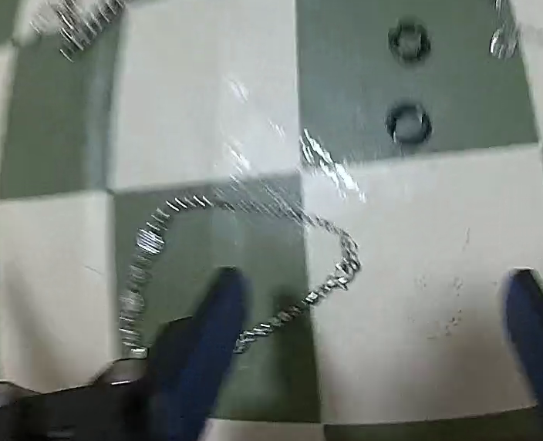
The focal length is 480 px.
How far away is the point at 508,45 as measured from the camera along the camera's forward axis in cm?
13.0

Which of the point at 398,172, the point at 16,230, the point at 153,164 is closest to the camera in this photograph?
the point at 398,172

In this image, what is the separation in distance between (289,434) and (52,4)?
0.210 m

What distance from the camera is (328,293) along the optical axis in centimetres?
14.2

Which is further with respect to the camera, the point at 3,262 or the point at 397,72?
the point at 3,262

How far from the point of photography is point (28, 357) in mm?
179

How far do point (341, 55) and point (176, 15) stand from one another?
2.77 inches

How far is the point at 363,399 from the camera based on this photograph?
0.443 feet

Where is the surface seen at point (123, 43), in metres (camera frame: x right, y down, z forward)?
(-0.063, -0.069, 0.178)

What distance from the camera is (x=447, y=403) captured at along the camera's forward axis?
0.127 meters

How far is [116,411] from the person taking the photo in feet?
0.249

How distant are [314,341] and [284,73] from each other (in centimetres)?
8.7

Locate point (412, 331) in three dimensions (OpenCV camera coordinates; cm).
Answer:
(4.0, 3.3, 13.3)

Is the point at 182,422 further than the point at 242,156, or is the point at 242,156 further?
the point at 242,156

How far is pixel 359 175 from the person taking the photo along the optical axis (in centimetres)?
14.2

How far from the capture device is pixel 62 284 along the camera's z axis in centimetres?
17.5

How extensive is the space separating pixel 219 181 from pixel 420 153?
6.5cm
